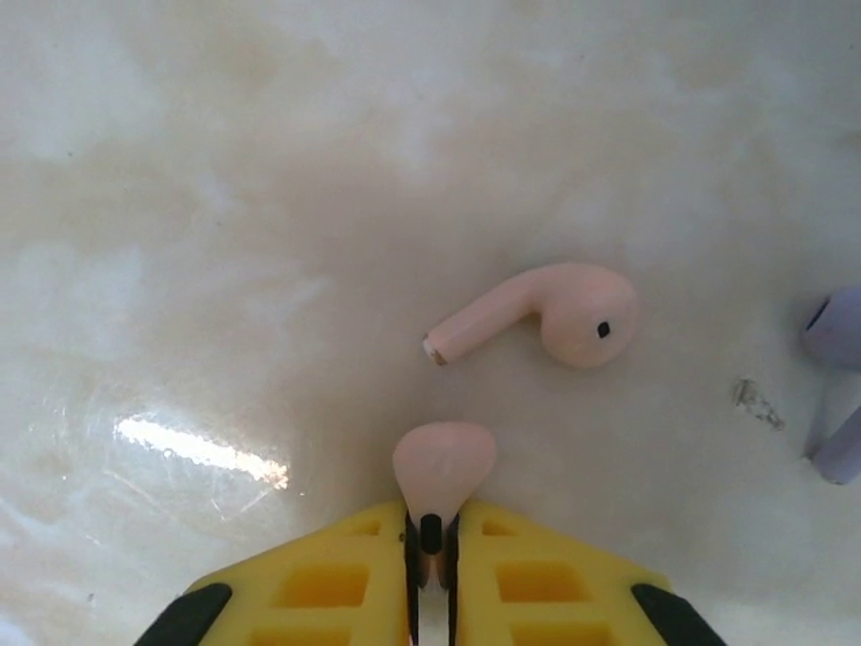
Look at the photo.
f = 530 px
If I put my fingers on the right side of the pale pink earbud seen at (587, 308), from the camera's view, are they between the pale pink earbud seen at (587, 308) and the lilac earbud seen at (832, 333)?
Yes.
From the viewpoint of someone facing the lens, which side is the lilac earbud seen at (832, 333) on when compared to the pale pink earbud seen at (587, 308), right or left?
Left.
